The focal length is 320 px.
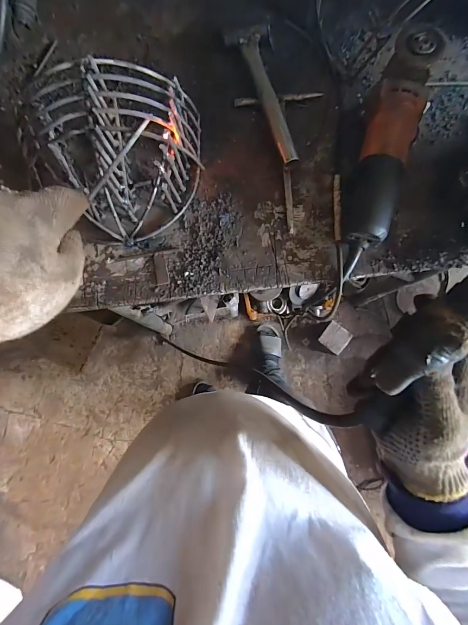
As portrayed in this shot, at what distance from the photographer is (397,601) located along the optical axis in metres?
0.190

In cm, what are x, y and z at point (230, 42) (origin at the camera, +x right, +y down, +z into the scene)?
(-0.5, -40.2, 47.6)

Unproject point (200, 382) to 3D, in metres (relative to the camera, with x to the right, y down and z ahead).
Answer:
(-0.137, 0.282, 1.290)

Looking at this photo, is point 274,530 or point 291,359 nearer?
point 274,530

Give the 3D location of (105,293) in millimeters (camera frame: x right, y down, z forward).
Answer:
(-174, -25, 432)

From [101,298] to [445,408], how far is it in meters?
0.398

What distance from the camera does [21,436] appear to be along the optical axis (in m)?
1.252

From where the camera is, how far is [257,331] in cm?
126.8

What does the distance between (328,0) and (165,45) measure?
0.868ft

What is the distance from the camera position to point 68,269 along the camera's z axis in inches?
8.26

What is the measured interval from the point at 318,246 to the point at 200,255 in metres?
0.168

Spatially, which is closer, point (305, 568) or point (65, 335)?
point (305, 568)

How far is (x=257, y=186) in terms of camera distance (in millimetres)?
469

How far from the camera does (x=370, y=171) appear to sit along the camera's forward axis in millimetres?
412

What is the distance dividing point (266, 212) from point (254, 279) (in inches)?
4.02

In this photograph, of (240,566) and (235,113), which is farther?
(235,113)

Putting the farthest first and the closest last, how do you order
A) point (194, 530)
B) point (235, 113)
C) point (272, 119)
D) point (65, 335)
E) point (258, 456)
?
point (65, 335) → point (235, 113) → point (272, 119) → point (258, 456) → point (194, 530)

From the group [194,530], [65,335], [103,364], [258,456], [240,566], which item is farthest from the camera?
[103,364]

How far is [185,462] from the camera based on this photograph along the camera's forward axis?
28.5 cm

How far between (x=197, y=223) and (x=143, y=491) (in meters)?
0.338

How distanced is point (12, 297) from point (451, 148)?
1.890 ft

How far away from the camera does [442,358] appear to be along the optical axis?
206 millimetres

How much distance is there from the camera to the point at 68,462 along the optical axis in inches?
48.91
